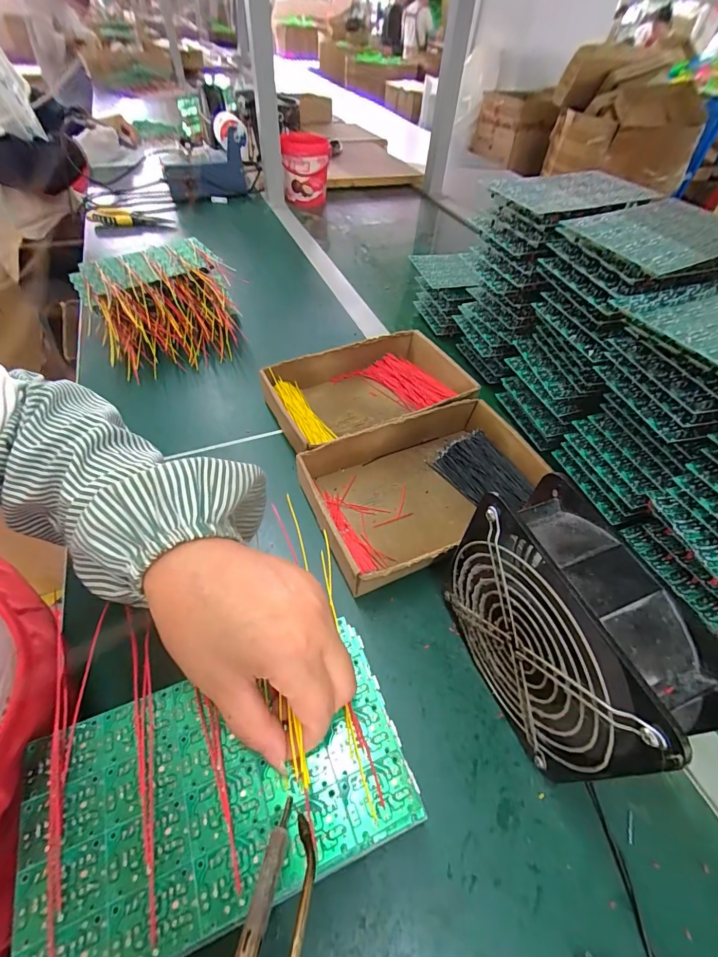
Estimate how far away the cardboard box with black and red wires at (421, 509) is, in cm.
40.3
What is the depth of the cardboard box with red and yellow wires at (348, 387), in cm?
49.0
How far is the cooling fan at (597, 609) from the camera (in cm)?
26.3
